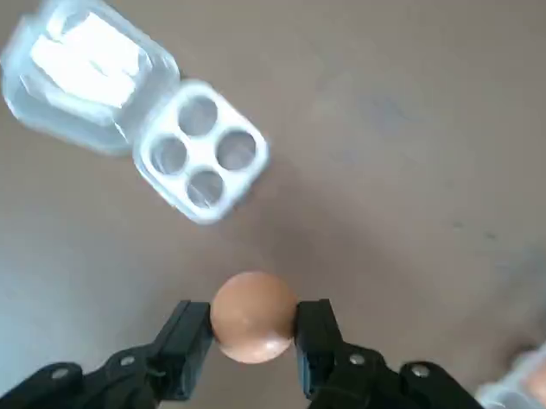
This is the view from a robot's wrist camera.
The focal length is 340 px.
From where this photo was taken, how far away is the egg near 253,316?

about 4.8 in

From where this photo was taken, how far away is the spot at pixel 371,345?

about 13.4 in

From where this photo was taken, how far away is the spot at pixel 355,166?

about 12.5 in

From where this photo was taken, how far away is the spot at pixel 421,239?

about 12.5 in

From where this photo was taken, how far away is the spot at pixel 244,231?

about 13.5 in

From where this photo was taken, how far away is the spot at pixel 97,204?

about 14.3 in

